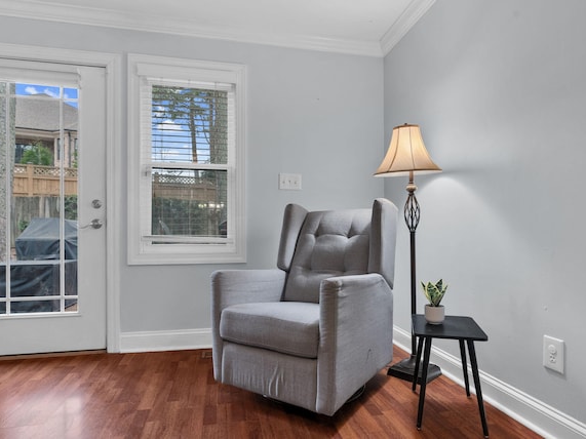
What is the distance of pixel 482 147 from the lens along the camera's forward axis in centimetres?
187

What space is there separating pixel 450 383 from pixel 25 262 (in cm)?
262

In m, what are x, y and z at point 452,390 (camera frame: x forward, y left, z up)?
(1.93, -0.79, -0.85)

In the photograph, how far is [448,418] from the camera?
1.63 meters

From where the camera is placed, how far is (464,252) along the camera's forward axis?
2.00 metres

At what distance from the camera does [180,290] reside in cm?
265

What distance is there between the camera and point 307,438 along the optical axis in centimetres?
149

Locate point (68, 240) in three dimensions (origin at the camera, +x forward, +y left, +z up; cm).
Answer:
(252, 146, -14)

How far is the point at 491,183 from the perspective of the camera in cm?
181

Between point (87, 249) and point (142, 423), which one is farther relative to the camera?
point (87, 249)

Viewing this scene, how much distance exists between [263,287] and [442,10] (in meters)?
1.85

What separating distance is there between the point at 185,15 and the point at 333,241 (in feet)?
5.81

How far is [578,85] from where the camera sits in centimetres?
138

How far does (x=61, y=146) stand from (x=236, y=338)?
69.7 inches

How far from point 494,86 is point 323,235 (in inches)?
45.2

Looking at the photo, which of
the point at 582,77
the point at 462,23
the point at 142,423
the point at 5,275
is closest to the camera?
the point at 582,77

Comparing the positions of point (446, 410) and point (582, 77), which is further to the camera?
point (446, 410)

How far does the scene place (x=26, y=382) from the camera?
2.05 m

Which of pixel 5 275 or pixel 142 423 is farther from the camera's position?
pixel 5 275

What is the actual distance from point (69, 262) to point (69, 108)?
1004mm

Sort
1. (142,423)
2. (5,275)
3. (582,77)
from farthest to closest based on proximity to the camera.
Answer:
(5,275) > (142,423) > (582,77)

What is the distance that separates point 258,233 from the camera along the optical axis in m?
2.75

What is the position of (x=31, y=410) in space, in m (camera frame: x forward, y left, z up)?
(1.72, 1.16, -0.85)
